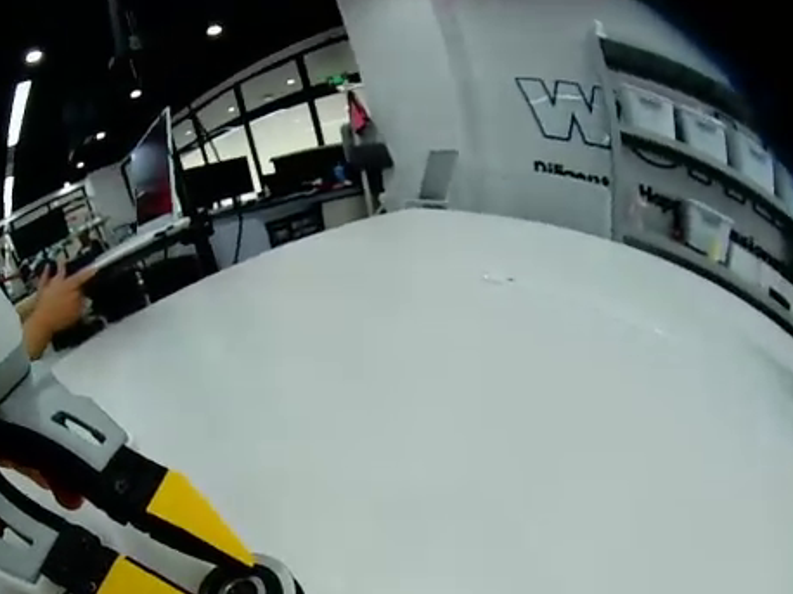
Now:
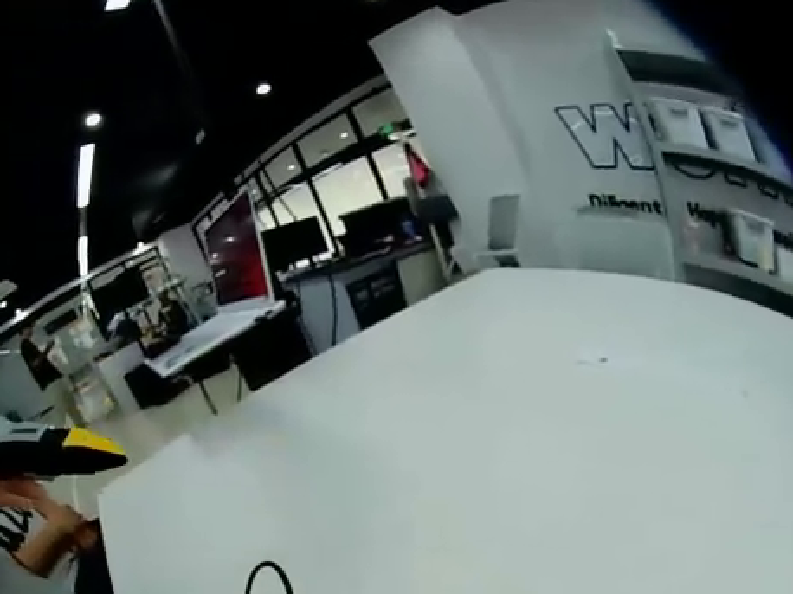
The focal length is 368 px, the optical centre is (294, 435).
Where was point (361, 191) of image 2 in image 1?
[297, 136]
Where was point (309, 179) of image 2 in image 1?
[246, 122]
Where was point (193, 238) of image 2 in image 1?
[120, 177]
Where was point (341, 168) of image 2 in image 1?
[282, 114]
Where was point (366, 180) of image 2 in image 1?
[304, 127]
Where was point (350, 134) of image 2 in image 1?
[297, 81]
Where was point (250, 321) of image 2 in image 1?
[150, 236]
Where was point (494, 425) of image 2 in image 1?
[378, 325]
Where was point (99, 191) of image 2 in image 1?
[30, 130]
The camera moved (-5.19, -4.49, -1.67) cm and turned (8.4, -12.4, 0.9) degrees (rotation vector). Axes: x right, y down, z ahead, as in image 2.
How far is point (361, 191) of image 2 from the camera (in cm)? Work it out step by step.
Same point in image 1: (297, 136)
Lens distortion: too large to triangulate
Depth by eye ≈ 273.6 cm
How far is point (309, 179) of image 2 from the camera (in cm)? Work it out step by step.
Same point in image 1: (246, 122)
Lens distortion: too large to triangulate
Depth by eye ≈ 307.4 cm
